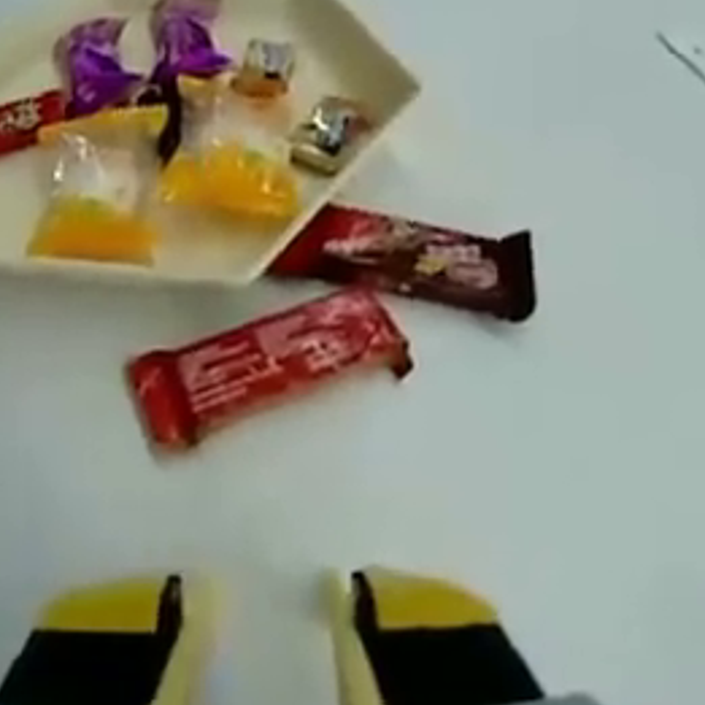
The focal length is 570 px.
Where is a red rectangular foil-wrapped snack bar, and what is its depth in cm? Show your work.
Pixel: (201, 387)
Edges: (138, 410), (392, 325)
Span in pixels = √((392 - 138)² + (410 - 325)²) = 268 px
Real span ≈ 8.6 cm
Depth = focal length × real span / span in pixels = 570 × 8.6 / 268 = 18.3 cm
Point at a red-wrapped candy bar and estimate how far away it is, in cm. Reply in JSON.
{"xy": [349, 247], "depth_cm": 19.5}
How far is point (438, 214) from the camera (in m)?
0.219
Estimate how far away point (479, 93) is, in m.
0.256
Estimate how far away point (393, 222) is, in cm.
20.0
